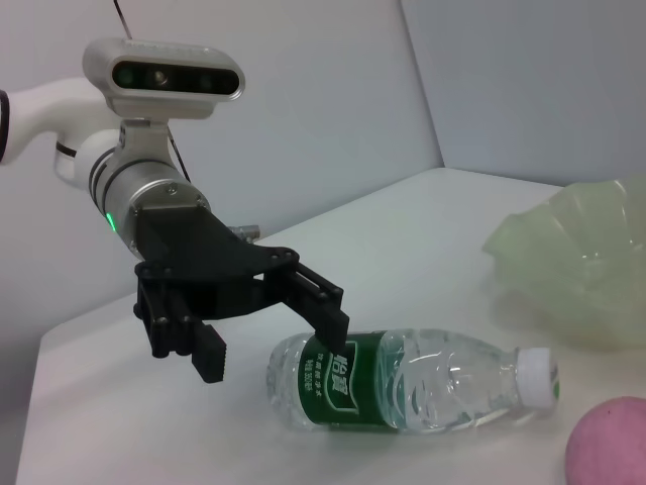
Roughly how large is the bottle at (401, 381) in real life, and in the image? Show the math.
Real size ≈ 17.7 cm
Opposite edges: (266, 381), (558, 381)
Size in pixels = 558 - 266 = 292 px
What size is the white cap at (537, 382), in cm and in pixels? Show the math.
Real size ≈ 3.2 cm
Opposite edges: (534, 349), (540, 409)
Size in pixels = √((540 - 534)² + (409 - 349)²) = 60 px
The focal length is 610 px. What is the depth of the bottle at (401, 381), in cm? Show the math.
Distance from the camera = focal length × real size / size in pixels = 610 × 17.7 / 292 = 37.0 cm
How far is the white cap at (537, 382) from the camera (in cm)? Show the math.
Distance from the camera = focal length × real size / size in pixels = 610 × 3.2 / 60 = 32.5 cm
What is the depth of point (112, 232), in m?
0.794
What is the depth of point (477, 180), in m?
0.811
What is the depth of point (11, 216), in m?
0.741
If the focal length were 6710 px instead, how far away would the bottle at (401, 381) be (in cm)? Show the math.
Distance from the camera = focal length × real size / size in pixels = 6710 × 17.7 / 292 = 406.7 cm
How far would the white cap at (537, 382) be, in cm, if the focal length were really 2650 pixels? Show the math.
Distance from the camera = focal length × real size / size in pixels = 2650 × 3.2 / 60 = 141.3 cm
